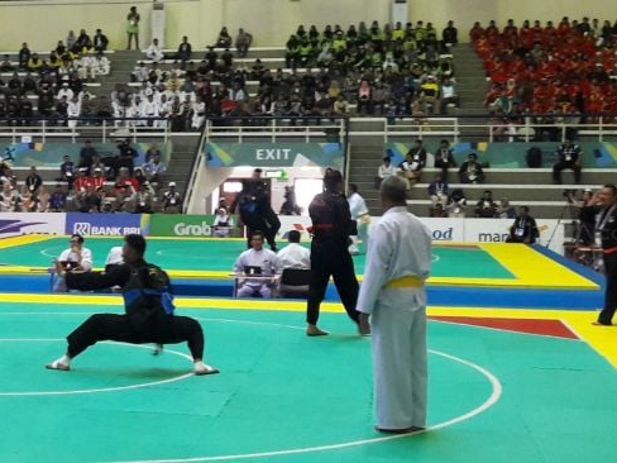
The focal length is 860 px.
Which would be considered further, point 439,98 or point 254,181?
point 439,98

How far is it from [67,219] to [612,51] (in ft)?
70.8

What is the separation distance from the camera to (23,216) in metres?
25.4

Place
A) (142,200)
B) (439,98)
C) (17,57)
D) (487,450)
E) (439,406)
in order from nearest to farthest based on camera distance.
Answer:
(487,450)
(439,406)
(142,200)
(439,98)
(17,57)

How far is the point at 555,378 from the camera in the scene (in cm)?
787

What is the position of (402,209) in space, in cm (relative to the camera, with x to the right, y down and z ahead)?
(68, -16, 621)

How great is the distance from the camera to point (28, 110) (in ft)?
110

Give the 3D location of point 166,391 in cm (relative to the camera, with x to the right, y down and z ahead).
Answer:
(-118, 132, 703)

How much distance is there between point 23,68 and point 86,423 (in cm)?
3480

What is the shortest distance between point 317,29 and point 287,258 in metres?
25.9

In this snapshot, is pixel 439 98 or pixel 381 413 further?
pixel 439 98

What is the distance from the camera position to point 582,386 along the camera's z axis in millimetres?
7600

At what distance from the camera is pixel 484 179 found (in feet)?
90.5

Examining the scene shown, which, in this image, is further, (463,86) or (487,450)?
(463,86)

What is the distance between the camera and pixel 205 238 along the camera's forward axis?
79.5ft

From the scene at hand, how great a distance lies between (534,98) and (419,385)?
2661 cm

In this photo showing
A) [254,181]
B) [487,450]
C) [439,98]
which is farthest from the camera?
[439,98]

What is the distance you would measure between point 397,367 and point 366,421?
69 centimetres

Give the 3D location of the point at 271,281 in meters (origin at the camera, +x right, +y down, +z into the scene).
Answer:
(-0.57, 0.76, 13.06)

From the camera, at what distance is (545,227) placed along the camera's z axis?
23.7 metres

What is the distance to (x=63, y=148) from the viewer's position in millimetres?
30297

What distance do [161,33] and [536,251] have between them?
23.7 metres

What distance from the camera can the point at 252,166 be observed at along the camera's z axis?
2958cm
